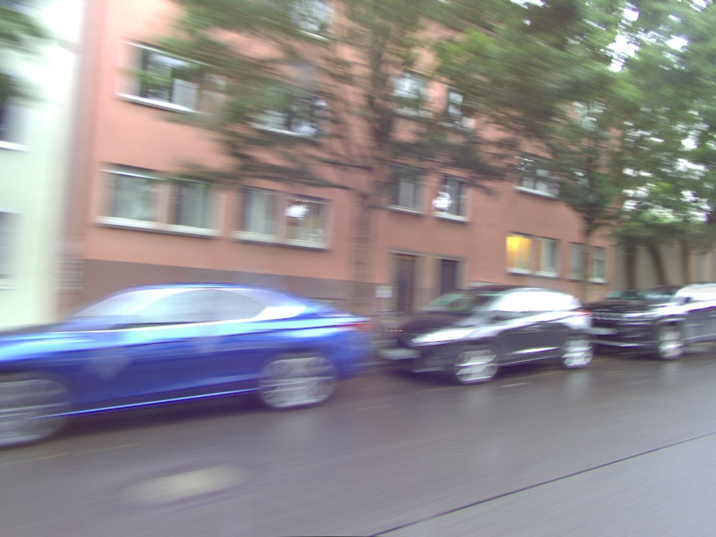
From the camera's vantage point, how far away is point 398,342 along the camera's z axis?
6.92 m

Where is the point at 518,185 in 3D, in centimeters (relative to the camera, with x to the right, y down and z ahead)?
(589, -294, 1661)

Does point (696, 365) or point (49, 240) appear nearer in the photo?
point (696, 365)

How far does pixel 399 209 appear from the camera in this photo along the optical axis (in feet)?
45.4

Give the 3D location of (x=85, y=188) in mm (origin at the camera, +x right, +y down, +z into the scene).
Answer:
(-6178, -1748, 9671)

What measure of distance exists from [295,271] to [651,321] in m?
8.16

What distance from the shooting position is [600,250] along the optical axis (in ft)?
61.5

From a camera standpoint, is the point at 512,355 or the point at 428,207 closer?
the point at 512,355

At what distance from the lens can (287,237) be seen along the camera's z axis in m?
12.1

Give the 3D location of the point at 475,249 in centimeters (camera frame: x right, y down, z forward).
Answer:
(402, -60, 1533)

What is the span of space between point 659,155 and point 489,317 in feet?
35.7

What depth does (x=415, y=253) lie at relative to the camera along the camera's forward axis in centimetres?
1416

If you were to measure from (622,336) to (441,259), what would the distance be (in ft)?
20.9

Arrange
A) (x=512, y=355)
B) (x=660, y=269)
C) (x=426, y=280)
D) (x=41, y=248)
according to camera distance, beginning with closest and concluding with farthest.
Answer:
(x=512, y=355)
(x=41, y=248)
(x=426, y=280)
(x=660, y=269)

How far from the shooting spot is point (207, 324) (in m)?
4.67

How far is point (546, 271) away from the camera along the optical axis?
17.2 meters

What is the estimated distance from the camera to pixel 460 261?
49.1 ft

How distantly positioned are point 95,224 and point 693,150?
15803 mm

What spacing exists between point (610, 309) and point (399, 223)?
20.6ft

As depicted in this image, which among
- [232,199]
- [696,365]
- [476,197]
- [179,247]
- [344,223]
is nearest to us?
[696,365]

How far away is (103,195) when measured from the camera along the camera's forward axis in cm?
996

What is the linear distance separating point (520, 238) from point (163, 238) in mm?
13168

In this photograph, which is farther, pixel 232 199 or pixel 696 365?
pixel 232 199
